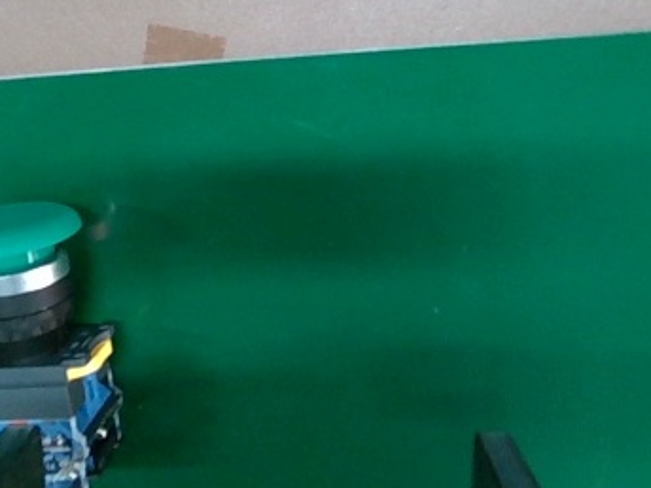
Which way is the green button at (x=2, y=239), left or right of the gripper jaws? Easy: left.
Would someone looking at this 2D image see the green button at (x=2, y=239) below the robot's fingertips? No.
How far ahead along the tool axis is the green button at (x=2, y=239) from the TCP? Around 3.3 centimeters to go.
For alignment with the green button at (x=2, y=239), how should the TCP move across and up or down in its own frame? The gripper should go 7.0 centimeters to the left and 4.2 centimeters up.
